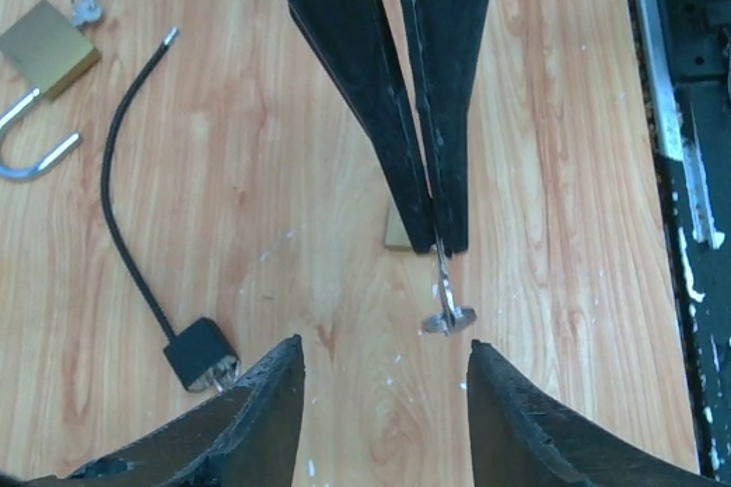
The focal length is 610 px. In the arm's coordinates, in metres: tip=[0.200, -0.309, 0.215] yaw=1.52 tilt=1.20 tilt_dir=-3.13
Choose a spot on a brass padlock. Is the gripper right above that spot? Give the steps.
Brass padlock: pixel (45, 46)
Where the gripper would land: (446, 422)
Gap right in the image ~ -0.281 m
Gap up in the image ~ 0.263 m
Image right, in the arm's axes = (cos(yaw), sin(yaw)) = (cos(1.52), sin(1.52)) = (0.051, 0.999)
Image up, in the arm's axes = (-sin(yaw), cos(yaw)) = (-0.999, 0.051)
Move = gap right * image right + gap up * image up = -0.281 * (0.051, 0.999) + 0.263 * (-0.999, 0.051) = (-0.277, -0.267) m
Target = tip + move = (0.200, -0.309) + (-0.277, -0.267) = (-0.077, -0.576) m
Distance to move = sqrt((-0.277)**2 + (-0.267)**2) = 0.385 m
Lined up (within 0.02 m)? 0.385 >= 0.02, so no
